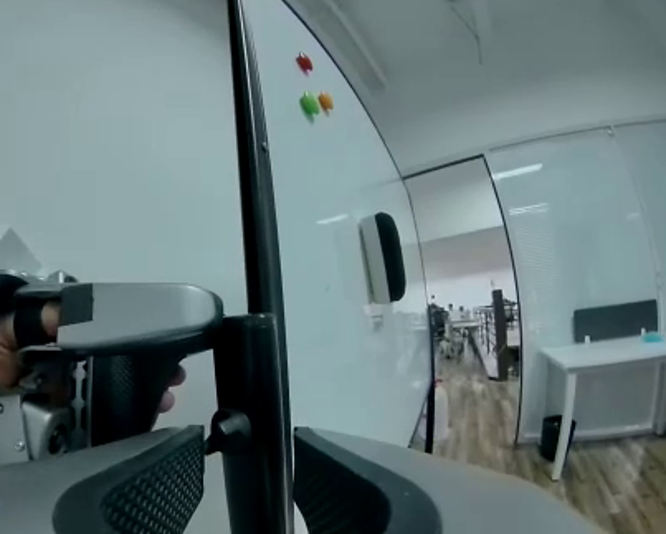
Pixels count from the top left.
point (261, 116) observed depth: 0.16 metres.
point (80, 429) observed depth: 0.07 metres.
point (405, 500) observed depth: 0.05 metres.
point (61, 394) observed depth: 0.07 metres.
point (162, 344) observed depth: 0.08 metres.
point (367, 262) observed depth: 0.33 metres.
